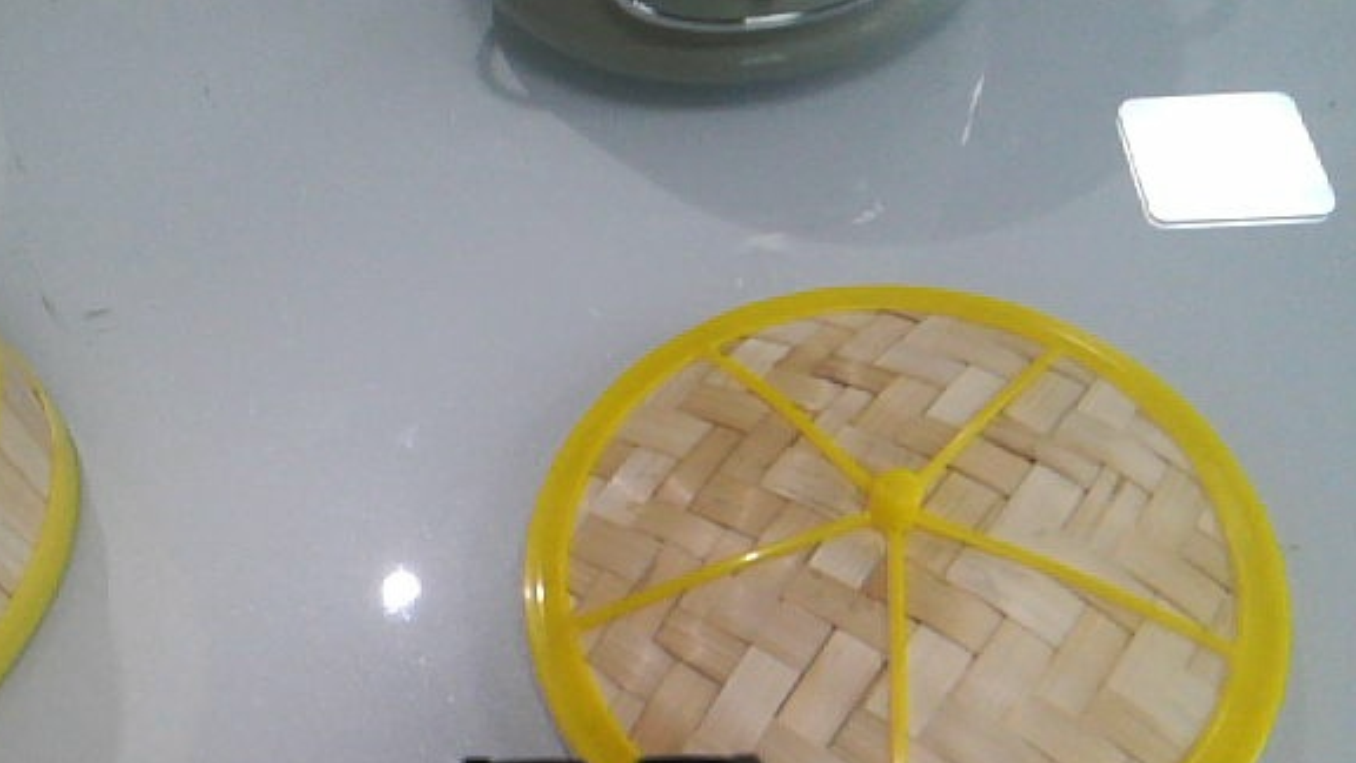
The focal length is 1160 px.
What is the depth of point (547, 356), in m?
0.424
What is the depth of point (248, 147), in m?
0.501
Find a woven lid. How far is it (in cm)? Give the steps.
Pixel: (907, 547)
Edge pixels: (570, 441), (1258, 748)
Size in pixels = √((1258 - 570)² + (748 - 441)²) = 753 px
True size ≈ 21.3 cm
Depth = focal length · true size / size in pixels = 1160 · 21.3 / 753 = 32.8 cm
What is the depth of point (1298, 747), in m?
0.325
